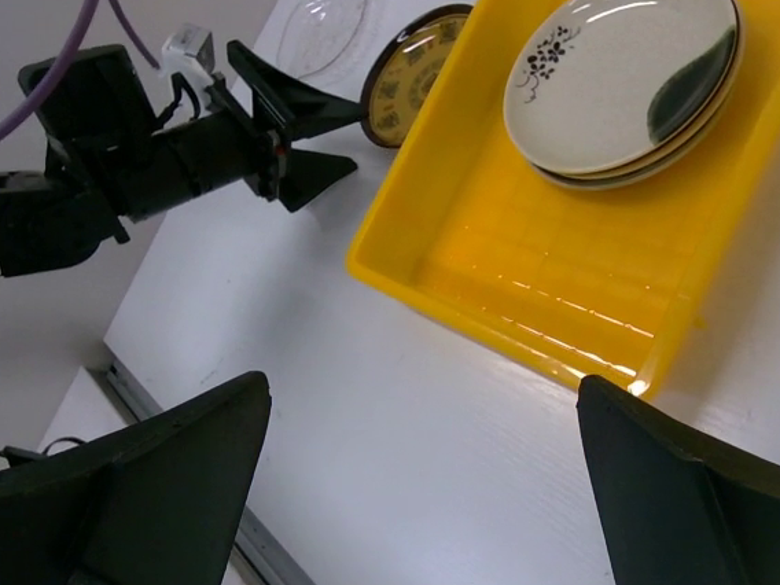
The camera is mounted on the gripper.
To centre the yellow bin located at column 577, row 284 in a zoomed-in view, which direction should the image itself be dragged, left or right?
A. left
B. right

A

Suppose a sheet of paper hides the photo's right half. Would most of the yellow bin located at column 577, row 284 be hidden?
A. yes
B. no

A

